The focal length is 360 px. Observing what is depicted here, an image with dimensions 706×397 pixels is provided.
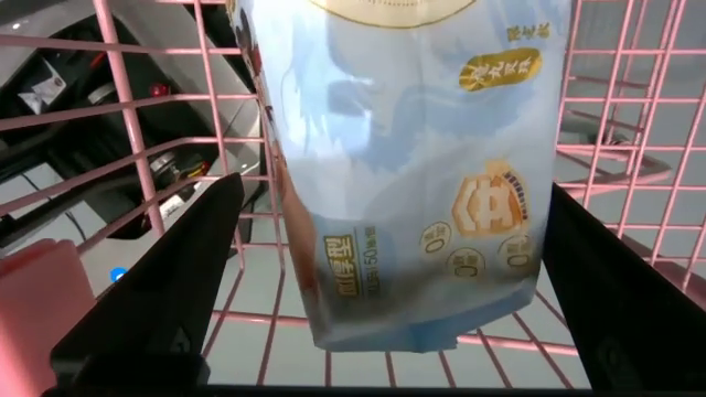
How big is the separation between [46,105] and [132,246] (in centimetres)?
28.9

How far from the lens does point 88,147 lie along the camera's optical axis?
0.63 metres

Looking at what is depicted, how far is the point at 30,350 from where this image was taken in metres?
0.10

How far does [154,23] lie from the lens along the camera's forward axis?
549 millimetres

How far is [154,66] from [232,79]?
122 millimetres

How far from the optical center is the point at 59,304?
4.40 inches

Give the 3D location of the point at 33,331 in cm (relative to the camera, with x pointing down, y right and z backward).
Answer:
(3.7, -8.9, -10.4)

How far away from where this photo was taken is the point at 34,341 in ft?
0.34

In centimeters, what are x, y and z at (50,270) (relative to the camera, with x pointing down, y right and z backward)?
(2.1, -8.8, -10.8)

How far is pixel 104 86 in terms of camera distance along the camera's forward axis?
1.991 feet

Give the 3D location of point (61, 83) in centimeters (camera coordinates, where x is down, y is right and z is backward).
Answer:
(-20.1, -48.7, -62.3)

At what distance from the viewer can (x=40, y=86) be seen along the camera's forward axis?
629 mm

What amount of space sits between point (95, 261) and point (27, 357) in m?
0.75

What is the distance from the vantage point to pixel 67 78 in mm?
618

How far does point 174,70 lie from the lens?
1.861 ft

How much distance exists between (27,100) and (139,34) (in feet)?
0.90
